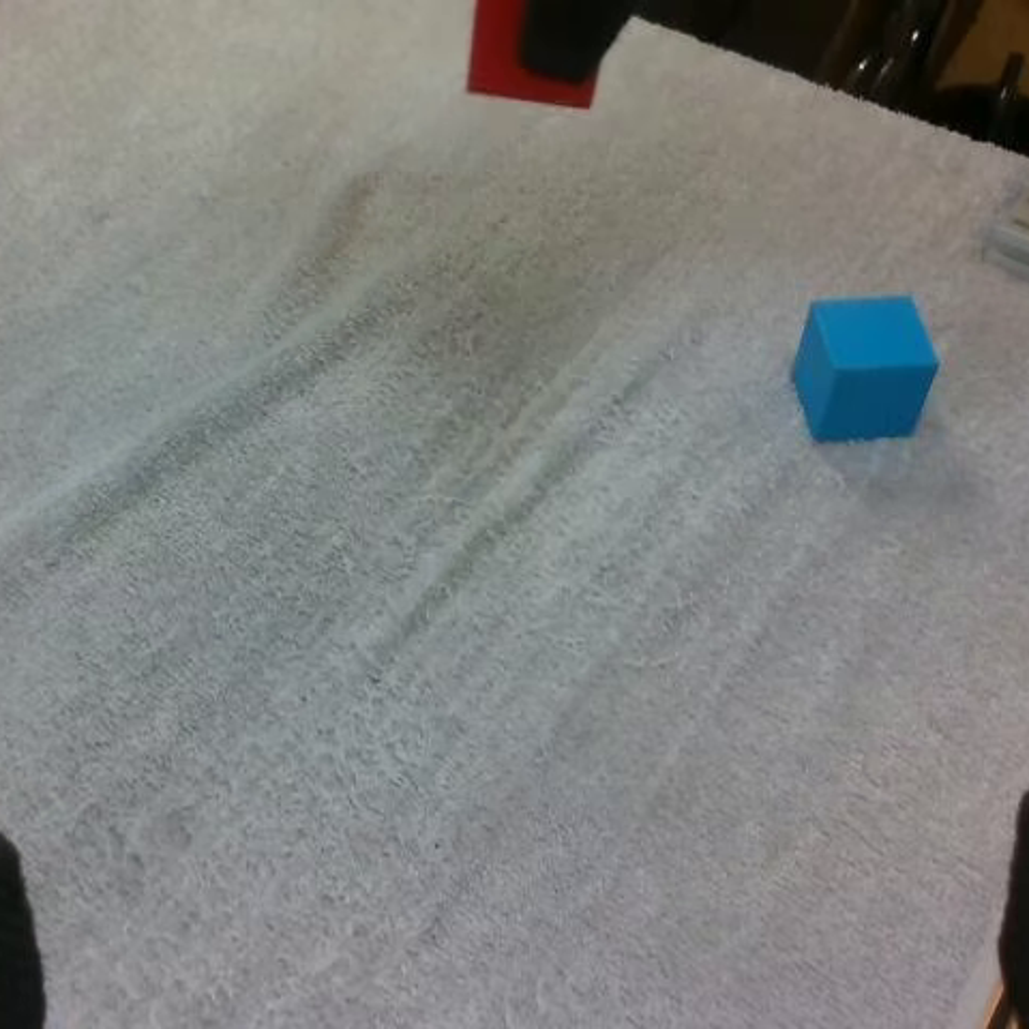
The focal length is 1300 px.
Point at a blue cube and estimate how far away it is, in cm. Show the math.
Location: (867, 365)
Edge pixels: (793, 372), (937, 366)
Size in pixels = √((937 - 793)² + (372 - 366)²) = 144 px
Actual size ≈ 5.4 cm
Depth = focal length · actual size / size in pixels = 1300 · 5.4 / 144 = 48.8 cm
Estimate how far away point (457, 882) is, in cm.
39.0
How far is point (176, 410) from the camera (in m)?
0.504
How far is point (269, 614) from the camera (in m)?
0.448
